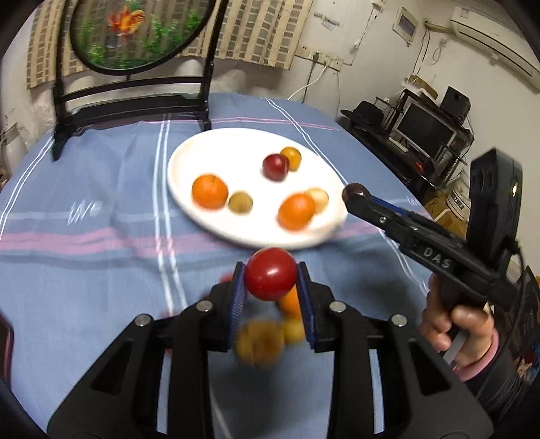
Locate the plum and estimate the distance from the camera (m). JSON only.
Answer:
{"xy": [353, 190], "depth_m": 0.179}

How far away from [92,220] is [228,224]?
0.17 meters

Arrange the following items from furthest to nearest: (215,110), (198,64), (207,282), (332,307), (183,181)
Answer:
(198,64) → (215,110) → (183,181) → (207,282) → (332,307)

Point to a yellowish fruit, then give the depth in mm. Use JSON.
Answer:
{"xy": [260, 342], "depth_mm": 137}

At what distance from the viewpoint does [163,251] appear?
7.60 inches

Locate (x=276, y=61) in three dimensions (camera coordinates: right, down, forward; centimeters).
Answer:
(3.2, -74.8, 81.7)

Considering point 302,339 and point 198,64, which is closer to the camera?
point 302,339

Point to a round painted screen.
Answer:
(134, 30)

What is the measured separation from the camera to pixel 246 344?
13.7cm

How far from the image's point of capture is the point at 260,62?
768mm

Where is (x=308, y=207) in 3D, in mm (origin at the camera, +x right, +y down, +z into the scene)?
(44, -8, 233)

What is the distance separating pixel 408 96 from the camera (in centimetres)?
112.0

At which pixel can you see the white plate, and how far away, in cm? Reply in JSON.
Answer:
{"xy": [189, 158], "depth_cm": 28.1}

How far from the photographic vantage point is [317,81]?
3.485 feet

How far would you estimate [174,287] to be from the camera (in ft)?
0.56

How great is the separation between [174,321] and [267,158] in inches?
10.47

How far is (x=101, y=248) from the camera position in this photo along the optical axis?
163mm

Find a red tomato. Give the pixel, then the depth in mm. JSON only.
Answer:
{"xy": [270, 272], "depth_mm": 105}

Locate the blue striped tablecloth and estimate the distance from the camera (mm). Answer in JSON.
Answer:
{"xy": [101, 256], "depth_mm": 160}

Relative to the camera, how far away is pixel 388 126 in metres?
1.32

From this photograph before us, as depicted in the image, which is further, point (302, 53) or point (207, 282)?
point (302, 53)

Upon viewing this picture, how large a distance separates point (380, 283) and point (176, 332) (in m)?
0.25

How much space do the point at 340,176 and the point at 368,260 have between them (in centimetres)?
18.5
